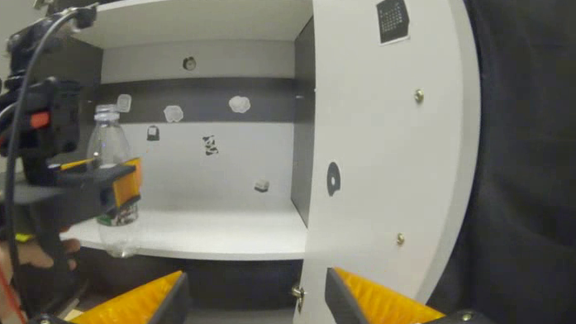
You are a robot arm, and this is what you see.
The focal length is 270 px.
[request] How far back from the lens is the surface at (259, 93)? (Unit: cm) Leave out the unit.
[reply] 59
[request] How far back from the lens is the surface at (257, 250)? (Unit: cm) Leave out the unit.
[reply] 37
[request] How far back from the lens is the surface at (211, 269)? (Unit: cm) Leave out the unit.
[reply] 59
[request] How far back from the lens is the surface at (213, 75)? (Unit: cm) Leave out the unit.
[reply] 56
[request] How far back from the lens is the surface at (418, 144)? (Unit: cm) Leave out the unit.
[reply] 15
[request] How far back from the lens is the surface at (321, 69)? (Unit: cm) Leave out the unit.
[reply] 32
